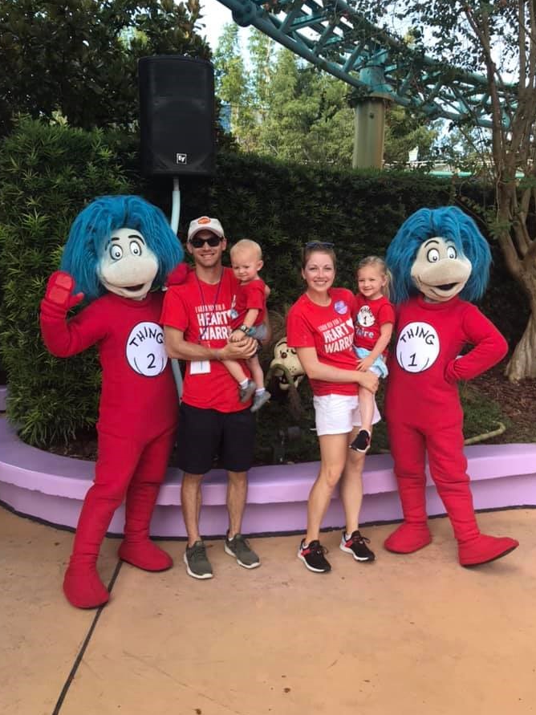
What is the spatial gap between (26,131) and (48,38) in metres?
2.50

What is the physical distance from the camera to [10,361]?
3.71m

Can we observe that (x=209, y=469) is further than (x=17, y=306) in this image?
No

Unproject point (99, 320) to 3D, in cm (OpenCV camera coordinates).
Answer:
(-74, -16, 273)

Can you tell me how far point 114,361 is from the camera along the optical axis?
2.78 meters

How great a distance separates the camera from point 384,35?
15.0ft

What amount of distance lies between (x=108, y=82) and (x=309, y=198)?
7.51 feet

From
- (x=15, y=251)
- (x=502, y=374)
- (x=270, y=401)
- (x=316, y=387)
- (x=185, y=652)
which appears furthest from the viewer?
(x=502, y=374)

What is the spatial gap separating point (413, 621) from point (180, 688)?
3.26ft

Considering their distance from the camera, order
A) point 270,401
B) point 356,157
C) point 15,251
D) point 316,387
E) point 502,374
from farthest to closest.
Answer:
point 356,157
point 502,374
point 270,401
point 15,251
point 316,387

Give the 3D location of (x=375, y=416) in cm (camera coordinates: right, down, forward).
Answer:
(52, 28, 297)

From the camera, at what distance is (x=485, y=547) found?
2902 millimetres

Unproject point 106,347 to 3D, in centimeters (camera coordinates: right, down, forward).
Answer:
(-73, -4, 280)

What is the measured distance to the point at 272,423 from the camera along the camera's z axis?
4172 millimetres

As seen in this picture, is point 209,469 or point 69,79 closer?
point 209,469

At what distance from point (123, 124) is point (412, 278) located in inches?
154

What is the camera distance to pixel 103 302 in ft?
9.06

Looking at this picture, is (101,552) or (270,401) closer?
(101,552)

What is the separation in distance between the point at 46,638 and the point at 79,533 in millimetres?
442

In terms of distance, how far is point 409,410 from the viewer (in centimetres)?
303

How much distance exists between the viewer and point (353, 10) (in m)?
4.61

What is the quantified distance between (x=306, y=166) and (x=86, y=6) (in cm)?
256

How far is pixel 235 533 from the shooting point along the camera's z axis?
3.06 m
